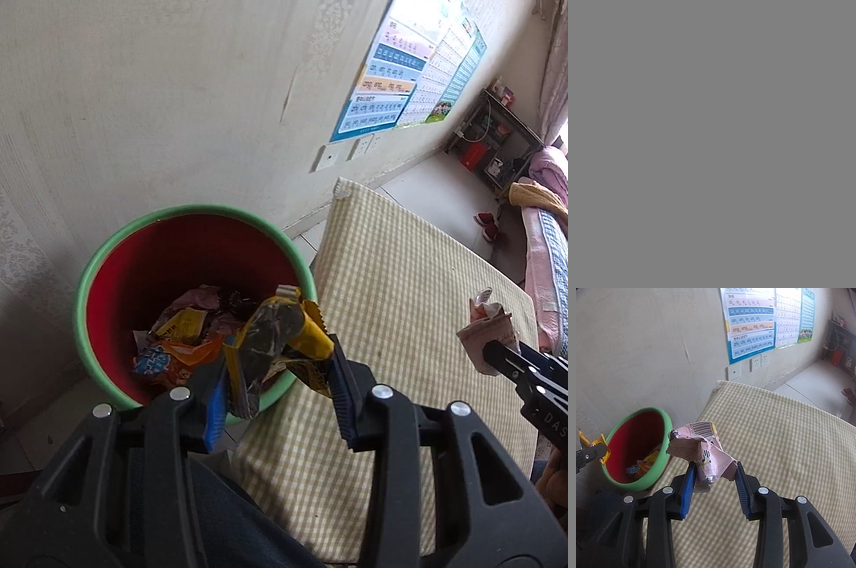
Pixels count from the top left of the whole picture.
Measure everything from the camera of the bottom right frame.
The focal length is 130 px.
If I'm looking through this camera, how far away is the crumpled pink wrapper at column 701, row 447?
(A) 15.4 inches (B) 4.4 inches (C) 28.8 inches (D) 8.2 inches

B

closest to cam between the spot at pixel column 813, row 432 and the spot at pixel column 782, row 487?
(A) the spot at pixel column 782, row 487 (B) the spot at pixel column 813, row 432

A

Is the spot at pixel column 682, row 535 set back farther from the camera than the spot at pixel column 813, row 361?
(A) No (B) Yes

A

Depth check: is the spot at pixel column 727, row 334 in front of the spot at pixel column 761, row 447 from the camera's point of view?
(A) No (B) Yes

A

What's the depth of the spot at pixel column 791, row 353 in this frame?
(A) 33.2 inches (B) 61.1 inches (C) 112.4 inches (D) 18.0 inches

A

